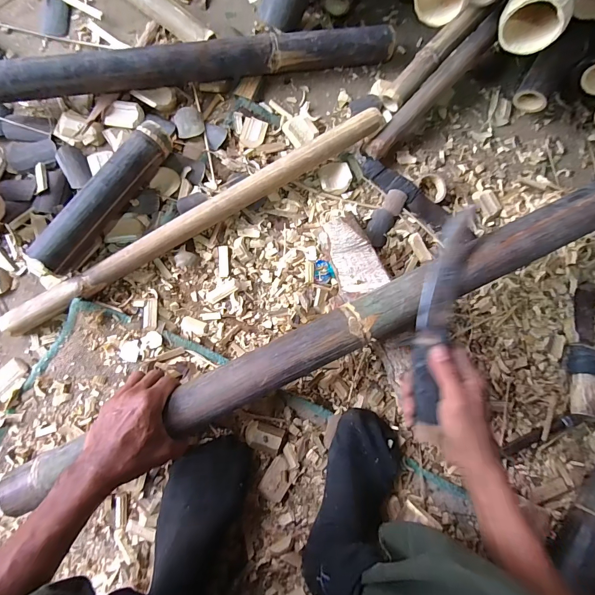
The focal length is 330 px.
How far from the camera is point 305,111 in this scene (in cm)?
57.5

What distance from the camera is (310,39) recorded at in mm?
530

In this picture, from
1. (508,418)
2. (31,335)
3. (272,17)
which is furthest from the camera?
(508,418)

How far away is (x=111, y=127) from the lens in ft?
1.671

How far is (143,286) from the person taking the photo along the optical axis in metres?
0.503

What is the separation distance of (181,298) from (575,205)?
557 millimetres

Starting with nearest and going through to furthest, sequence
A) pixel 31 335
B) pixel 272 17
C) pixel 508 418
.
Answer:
pixel 31 335, pixel 272 17, pixel 508 418

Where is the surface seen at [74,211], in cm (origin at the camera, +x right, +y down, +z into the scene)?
(-31.4, -12.2, 44.1)

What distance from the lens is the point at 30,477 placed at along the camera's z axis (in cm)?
39.8

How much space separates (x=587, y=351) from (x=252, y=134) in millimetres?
640

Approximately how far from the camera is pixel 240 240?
1.731 feet

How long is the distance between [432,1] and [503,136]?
0.999 feet

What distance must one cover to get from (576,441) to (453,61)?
2.150 ft

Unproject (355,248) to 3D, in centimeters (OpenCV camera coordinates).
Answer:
(8.5, -7.5, 50.8)

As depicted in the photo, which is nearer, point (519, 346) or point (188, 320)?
point (188, 320)

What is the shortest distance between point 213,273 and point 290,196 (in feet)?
0.607

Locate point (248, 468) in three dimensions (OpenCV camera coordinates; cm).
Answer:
(-7.2, 24.2, 48.0)

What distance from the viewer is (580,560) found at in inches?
20.04

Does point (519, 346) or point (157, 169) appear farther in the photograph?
point (519, 346)

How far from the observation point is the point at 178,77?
50.5 centimetres

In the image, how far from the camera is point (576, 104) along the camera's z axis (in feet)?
2.125

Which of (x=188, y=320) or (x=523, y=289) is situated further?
(x=523, y=289)

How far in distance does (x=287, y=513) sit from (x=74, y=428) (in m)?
0.331
